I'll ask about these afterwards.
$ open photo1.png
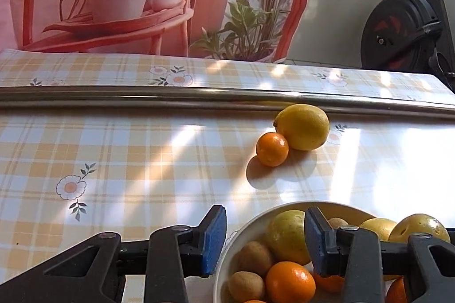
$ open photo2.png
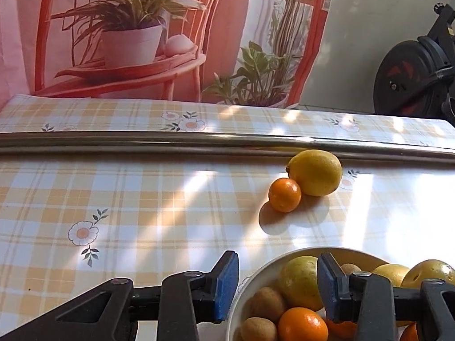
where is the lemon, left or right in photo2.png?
right
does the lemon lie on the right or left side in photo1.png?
right
